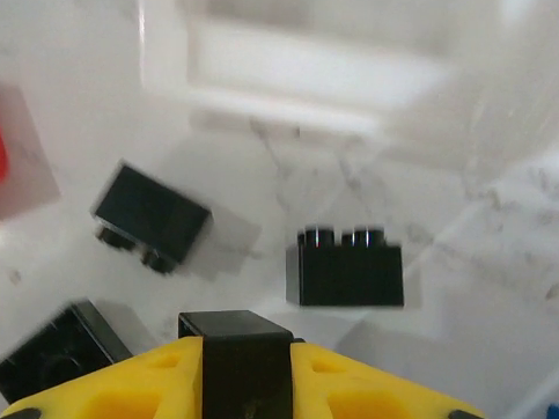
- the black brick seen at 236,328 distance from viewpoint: 9.6 cm
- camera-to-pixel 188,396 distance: 6.9 cm
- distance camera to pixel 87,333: 13.5 cm
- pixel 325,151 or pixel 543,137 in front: pixel 543,137
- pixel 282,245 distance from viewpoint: 16.9 cm
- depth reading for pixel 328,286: 13.7 cm
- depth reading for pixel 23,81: 16.5 cm
